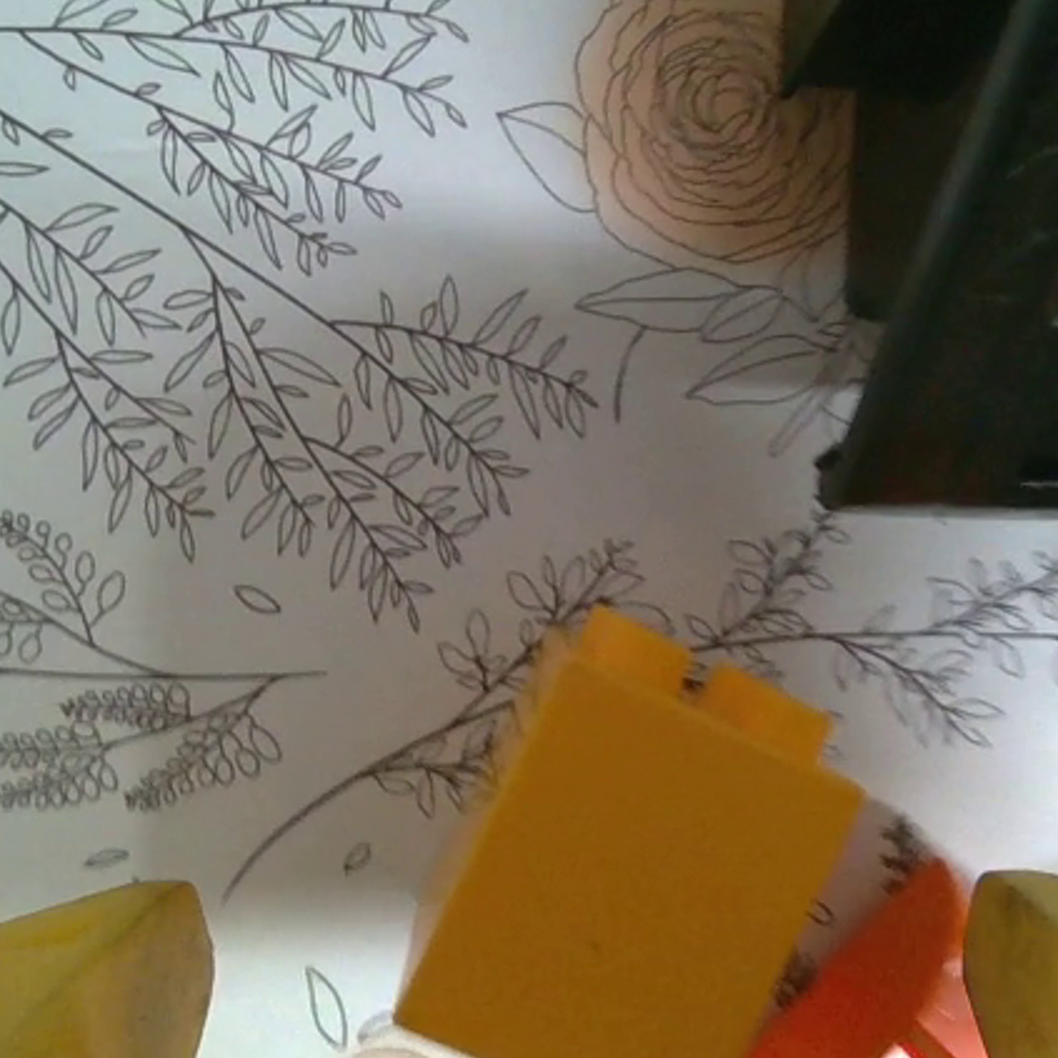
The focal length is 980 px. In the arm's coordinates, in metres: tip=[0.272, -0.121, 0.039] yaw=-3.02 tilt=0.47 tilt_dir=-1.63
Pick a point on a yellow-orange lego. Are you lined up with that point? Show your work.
Yellow-orange lego: pixel (609, 919)
Where the gripper would land: (589, 920)
Gap right in the picture ≈ 0.001 m
Gap up in the picture ≈ 0.002 m
Picture right, in the arm's axes = (cos(yaw), sin(yaw)) = (cos(-3.02), sin(-3.02)) = (-0.993, -0.121)
Picture up, in the arm's axes = (-sin(yaw), cos(yaw)) = (0.121, -0.993)
Move = gap right * picture right + gap up * picture up = 0.001 * (-0.993, -0.121) + 0.002 * (0.121, -0.993) = (-0.001, -0.002) m
Target = tip + move = (0.272, -0.121) + (-0.001, -0.002) = (0.271, -0.123) m
Length of the move = sqrt((-0.001)^2 + (-0.002)^2) = 0.002 m
Lined up (within 0.02 m)? 0.002 < 0.02, so yes
